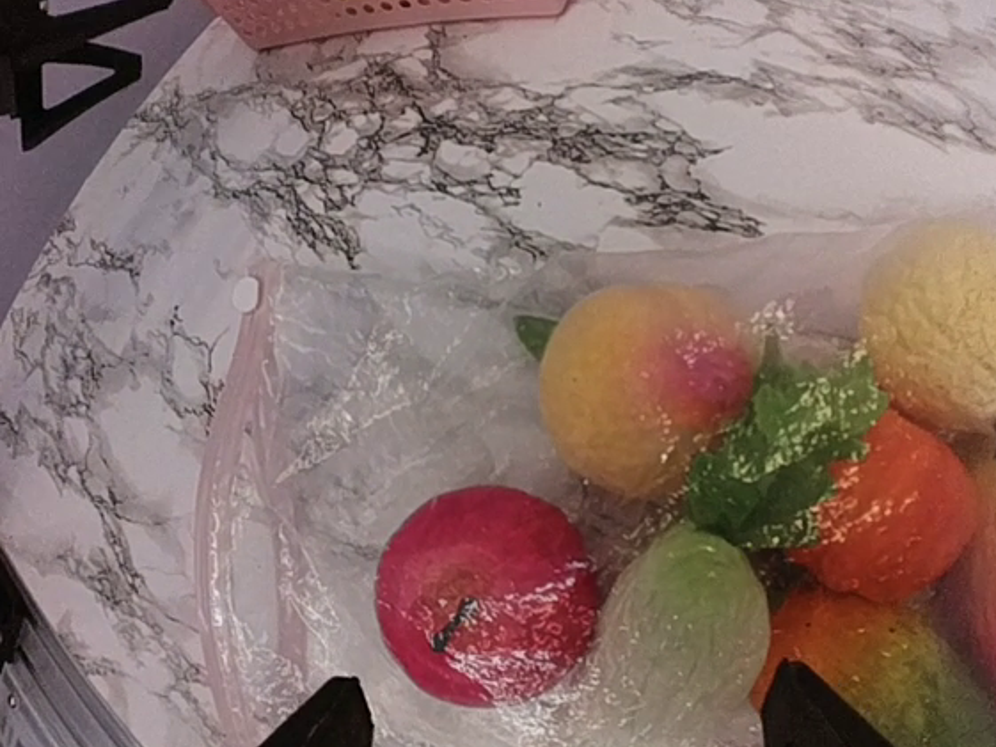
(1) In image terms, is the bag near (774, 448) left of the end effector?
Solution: Nope.
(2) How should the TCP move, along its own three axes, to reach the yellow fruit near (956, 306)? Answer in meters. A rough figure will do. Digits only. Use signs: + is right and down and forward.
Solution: 0.12, -0.04, 0.09
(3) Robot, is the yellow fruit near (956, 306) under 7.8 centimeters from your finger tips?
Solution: Nope.
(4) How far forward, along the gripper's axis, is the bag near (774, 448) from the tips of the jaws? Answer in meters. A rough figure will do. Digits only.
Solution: 0.07
